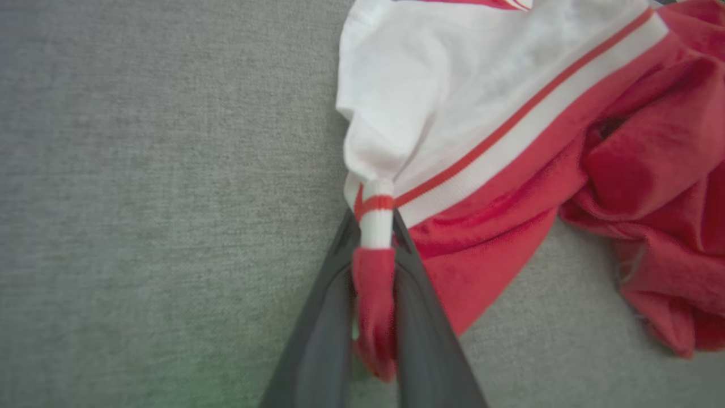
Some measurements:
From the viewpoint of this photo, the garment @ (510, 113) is 4 inches away.
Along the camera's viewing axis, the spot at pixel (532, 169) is 4 inches out.
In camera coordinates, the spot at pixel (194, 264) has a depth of 3 inches.
